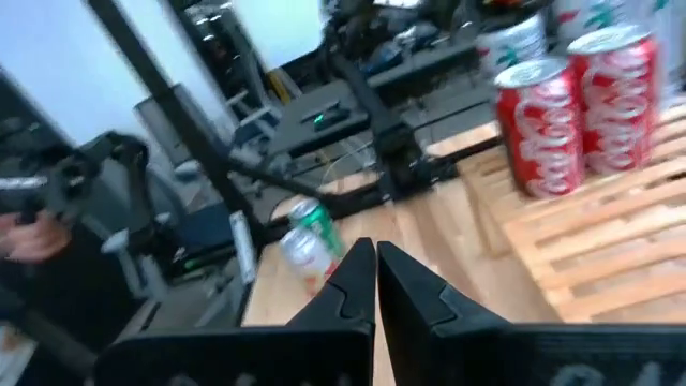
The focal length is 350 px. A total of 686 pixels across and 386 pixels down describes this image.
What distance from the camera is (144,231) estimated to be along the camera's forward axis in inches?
31.55

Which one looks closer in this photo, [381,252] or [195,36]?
[381,252]

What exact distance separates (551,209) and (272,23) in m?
3.088

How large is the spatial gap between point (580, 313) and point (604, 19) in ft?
0.864

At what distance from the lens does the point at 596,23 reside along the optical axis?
31.6 centimetres

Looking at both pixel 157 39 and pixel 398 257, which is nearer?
pixel 398 257

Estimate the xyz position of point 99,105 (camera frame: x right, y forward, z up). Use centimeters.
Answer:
(-182.3, 248.7, 63.2)

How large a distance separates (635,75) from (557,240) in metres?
0.145

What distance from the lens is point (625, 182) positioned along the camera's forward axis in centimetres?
31.5

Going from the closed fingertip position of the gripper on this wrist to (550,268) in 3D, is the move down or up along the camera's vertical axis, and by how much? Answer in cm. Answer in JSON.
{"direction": "down", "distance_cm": 4.3}

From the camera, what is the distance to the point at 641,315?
0.225 m

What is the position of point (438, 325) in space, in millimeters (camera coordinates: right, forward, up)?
(15, 58, -22)

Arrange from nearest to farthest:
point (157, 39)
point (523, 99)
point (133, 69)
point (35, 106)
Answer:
point (523, 99) → point (133, 69) → point (35, 106) → point (157, 39)

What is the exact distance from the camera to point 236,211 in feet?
2.494

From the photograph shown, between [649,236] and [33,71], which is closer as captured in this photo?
[649,236]

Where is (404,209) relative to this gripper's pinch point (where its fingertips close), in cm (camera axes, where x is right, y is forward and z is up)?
(10.3, 61.0, -1.7)

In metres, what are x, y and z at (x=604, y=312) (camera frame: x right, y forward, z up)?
(0.175, 0.236, -0.083)

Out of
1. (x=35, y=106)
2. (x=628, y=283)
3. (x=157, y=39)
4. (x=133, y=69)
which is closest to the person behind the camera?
(x=628, y=283)

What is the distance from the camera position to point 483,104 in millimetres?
2786

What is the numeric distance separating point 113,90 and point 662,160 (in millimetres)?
3233

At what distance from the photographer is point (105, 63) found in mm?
2646

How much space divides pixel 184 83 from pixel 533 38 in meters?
3.450

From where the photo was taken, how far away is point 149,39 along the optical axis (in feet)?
9.814

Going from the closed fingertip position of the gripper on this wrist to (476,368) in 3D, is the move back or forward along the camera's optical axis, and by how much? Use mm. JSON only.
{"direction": "back", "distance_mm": 66}

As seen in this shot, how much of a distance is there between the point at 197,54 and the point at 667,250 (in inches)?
145.01

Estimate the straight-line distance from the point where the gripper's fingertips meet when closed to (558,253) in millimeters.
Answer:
244

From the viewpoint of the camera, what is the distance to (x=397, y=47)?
112.0cm
